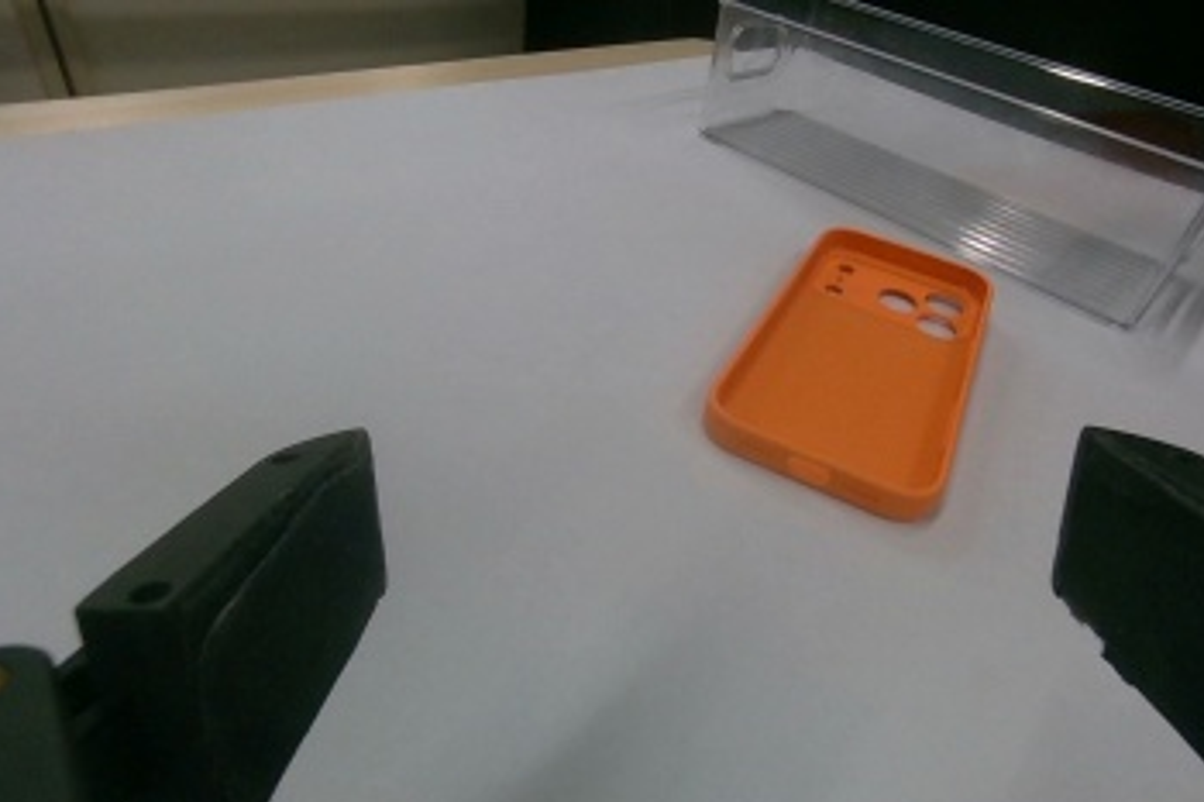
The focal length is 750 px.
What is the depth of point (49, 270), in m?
0.250
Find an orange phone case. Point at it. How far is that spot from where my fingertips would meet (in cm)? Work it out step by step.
Where the fingertips would meet: pixel (704, 463), depth ≈ 11.4 cm
Orange phone case: pixel (841, 394), depth ≈ 25.7 cm
Forward = object depth - fingertip depth = 25.7 - 11.4 = 14.3 cm
Right of the fingertips ≈ 5.9 cm
Down from the fingertips ≈ -1.4 cm
Total distance = sqrt(forward^2 + right^2 + down^2) = sqrt(14.3^2 + 5.9^2 + (-1.4)^2) = 15.5 cm
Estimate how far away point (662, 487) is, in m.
0.213
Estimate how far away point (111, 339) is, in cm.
22.8
